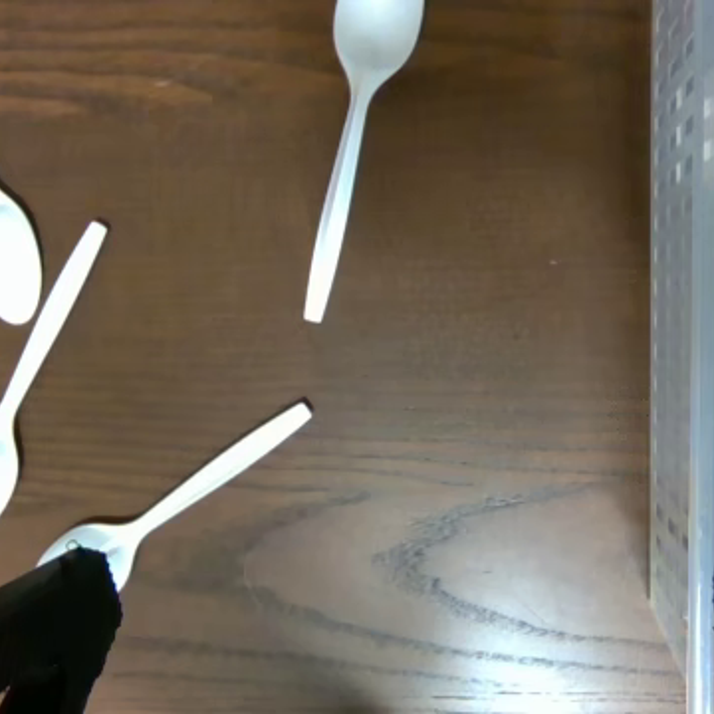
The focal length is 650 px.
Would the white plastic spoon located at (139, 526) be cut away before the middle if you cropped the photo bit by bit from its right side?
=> no
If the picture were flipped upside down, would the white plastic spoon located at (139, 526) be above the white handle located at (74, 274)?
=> yes
